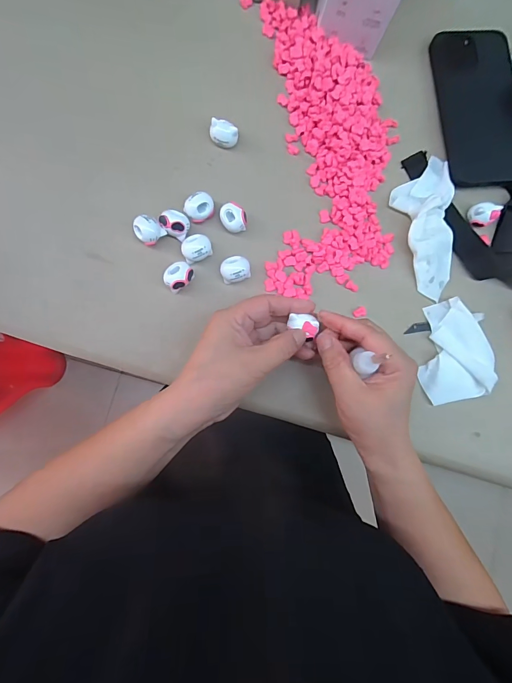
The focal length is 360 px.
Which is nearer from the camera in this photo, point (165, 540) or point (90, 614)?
point (90, 614)

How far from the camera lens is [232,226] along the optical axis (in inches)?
12.62

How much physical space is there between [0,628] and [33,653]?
3.3 cm

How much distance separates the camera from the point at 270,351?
0.269 m

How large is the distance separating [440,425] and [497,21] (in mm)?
552

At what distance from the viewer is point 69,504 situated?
0.259 metres

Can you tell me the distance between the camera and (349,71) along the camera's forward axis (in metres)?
0.339

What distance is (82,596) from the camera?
286 mm

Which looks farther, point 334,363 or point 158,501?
point 158,501

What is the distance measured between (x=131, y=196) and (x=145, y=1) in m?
0.206

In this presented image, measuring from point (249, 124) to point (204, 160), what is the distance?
57 mm

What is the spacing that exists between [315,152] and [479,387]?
0.268 meters

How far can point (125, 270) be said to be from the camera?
32.3 cm

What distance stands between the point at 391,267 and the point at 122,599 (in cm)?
38.1

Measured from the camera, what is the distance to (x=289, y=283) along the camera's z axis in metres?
0.331

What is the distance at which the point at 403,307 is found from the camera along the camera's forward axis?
0.344 meters

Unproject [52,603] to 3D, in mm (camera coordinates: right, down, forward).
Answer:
(-150, 193, 265)

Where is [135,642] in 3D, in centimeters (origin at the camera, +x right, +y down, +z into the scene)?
(-10.0, 25.1, 30.0)

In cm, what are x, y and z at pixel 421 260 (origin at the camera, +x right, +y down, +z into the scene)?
(15.5, -7.5, 33.7)

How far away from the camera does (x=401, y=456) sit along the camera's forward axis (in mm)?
277

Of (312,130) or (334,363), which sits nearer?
(334,363)
